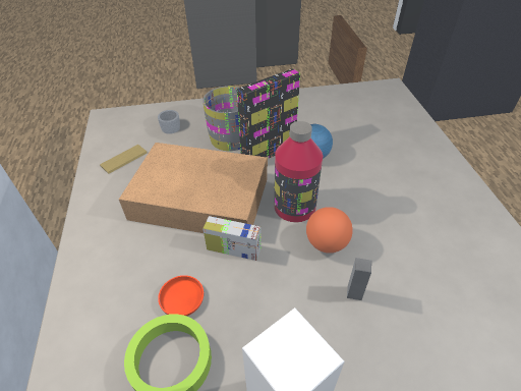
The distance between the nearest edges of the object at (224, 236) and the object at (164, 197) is 0.2 inches.
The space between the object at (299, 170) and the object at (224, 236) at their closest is 2.6 inches.
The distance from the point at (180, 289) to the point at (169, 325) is 2.4 inches.
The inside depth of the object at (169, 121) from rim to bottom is 1.1 inches.
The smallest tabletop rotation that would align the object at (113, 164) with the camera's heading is 46°.
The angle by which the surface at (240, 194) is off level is 0°.
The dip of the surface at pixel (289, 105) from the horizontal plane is 90°.
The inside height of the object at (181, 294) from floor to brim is 0.3 inches.
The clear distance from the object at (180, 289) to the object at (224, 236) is 2.1 inches.
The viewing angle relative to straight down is 44°.
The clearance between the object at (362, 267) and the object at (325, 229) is 1.7 inches.
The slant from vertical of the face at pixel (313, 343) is 90°.
